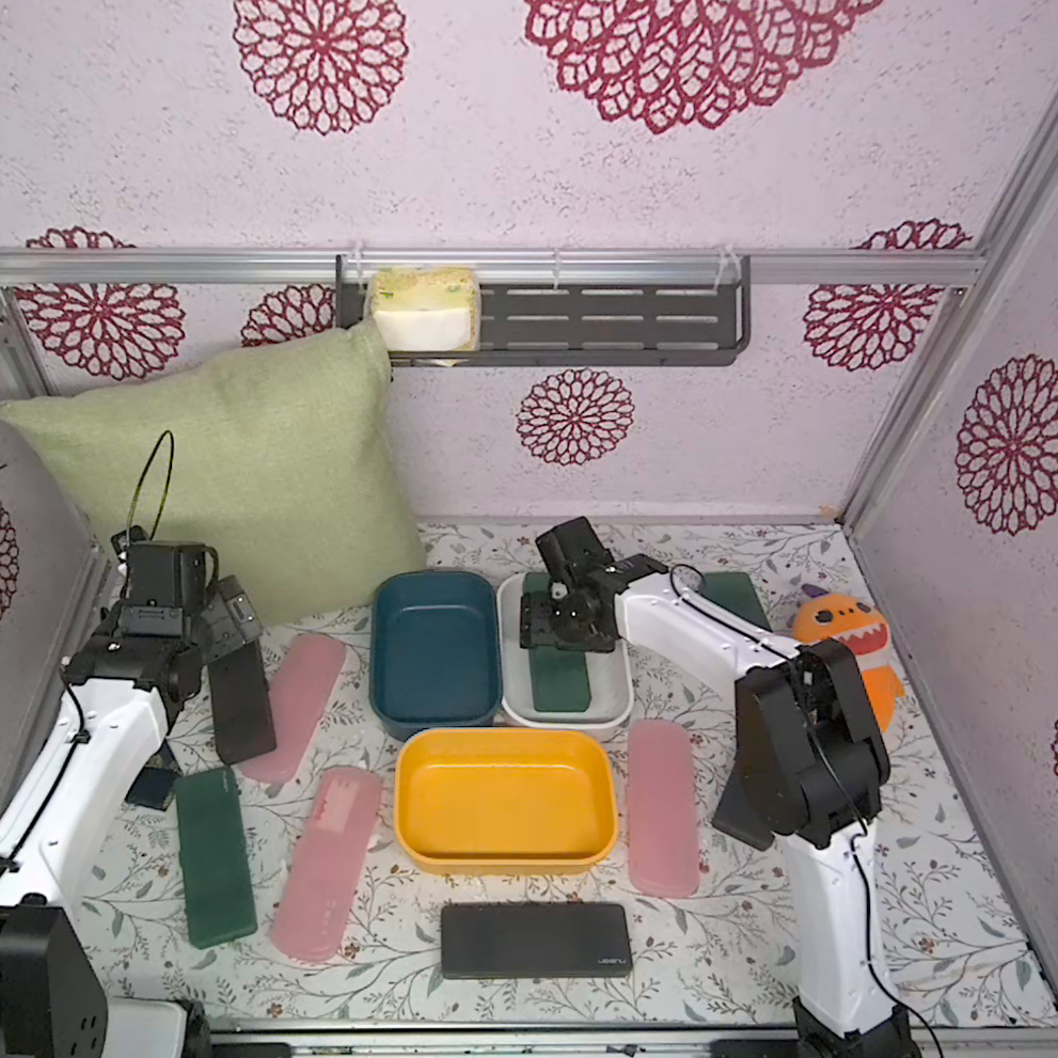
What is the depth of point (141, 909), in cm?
86.4
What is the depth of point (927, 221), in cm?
94.0
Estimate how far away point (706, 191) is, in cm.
90.8
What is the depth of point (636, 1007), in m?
0.806
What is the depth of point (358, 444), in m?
0.899
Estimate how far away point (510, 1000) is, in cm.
80.8
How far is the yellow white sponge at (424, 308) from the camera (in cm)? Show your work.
Endpoints: (372, 308), (476, 308)
True size ≈ 12.2 cm
Apparent size = 476 − 372 = 104 px
Focal length ≈ 790 px
Depth = focal length × true size ÷ apparent size = 790 × 12.2 ÷ 104 = 92.7 cm
